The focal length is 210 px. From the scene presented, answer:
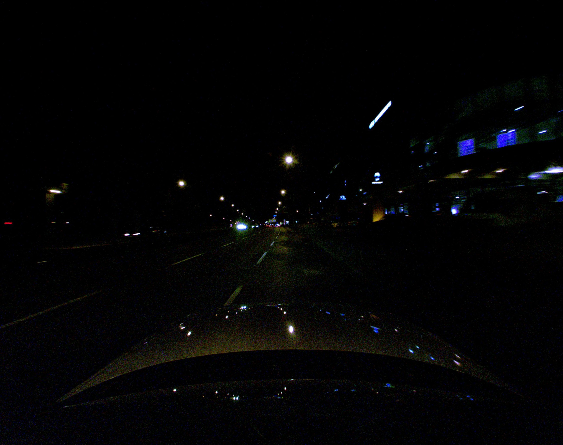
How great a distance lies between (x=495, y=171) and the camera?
21.5 m

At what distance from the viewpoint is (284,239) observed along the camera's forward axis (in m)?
18.2

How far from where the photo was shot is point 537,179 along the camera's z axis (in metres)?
25.9

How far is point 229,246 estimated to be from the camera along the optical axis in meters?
13.8

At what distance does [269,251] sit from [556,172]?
32.5 meters

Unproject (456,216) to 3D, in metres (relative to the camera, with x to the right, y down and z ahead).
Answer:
(9.29, -0.28, 11.44)

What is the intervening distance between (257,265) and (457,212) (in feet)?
37.9

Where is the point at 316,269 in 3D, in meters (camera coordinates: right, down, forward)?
(0.98, 1.52, 6.69)

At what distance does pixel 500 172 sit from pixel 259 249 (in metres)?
26.4

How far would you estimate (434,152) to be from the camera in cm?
500

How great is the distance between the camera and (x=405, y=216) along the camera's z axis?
21022 millimetres

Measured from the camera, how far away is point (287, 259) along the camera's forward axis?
28.3ft

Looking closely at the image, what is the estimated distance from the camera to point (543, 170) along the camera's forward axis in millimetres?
21450

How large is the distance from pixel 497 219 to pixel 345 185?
12958mm

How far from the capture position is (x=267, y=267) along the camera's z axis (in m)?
7.11

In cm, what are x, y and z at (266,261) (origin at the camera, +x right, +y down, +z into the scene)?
(-74, 156, 820)

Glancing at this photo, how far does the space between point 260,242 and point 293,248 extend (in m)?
4.54
